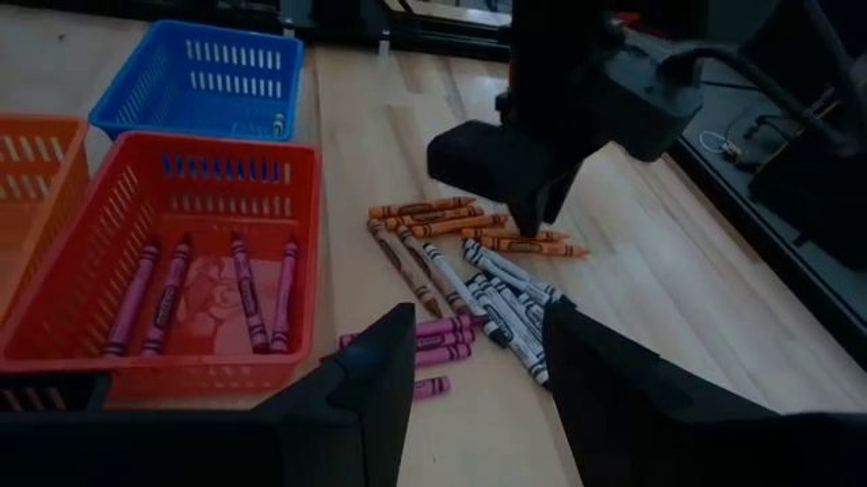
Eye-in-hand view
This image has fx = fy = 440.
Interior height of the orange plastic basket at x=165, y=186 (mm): 54
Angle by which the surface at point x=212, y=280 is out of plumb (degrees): 89
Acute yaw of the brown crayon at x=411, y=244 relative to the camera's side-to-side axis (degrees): 56
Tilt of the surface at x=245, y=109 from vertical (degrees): 87
